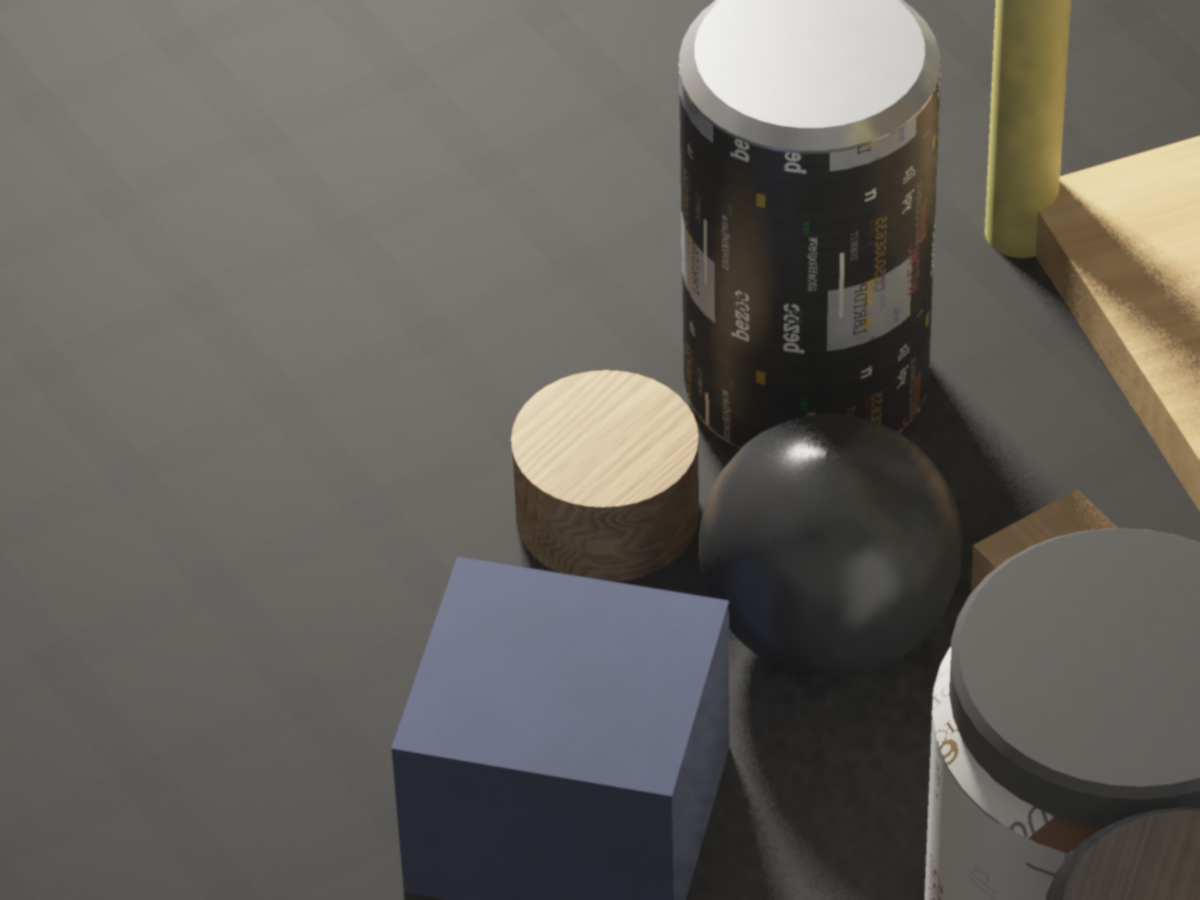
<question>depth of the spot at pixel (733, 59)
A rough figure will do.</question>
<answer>4 feet.</answer>
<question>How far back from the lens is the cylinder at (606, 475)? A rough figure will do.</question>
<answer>4 feet.</answer>
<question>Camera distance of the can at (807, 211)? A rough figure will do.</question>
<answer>4 feet.</answer>
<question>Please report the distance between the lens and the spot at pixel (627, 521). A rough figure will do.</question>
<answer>4 feet.</answer>
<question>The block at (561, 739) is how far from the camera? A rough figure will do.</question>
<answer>4 feet.</answer>
